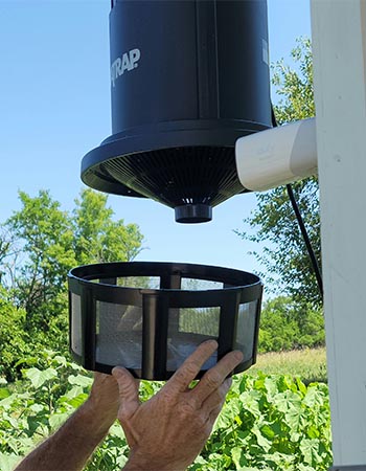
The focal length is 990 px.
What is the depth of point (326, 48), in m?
0.892
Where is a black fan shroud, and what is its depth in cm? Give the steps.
Pixel: (169, 170)
Edge pixels: (82, 167), (236, 174)
Size in pixels = √((236 - 82)² + (174 - 167)²) = 154 px
Physical size ≈ 17.9 cm
Depth = focal length × physical size / size in pixels = 990 × 17.9 / 154 = 115.1 cm
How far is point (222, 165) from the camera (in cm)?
112.8
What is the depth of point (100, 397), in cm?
147.4
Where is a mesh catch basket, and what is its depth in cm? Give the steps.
Pixel: (160, 316)
Edge pixels: (70, 318), (258, 312)
Size in pixels = √((258 - 70)² + (318 - 312)²) = 188 px
Physical size ≈ 21.6 cm
Depth = focal length × physical size / size in pixels = 990 × 21.6 / 188 = 113.7 cm
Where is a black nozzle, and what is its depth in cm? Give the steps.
Pixel: (193, 214)
Edge pixels: (176, 215), (211, 212)
Size in pixels = √((211 - 176)² + (215 - 212)²) = 35 px
Physical size ≈ 4.2 cm
Depth = focal length × physical size / size in pixels = 990 × 4.2 / 35 = 118.8 cm
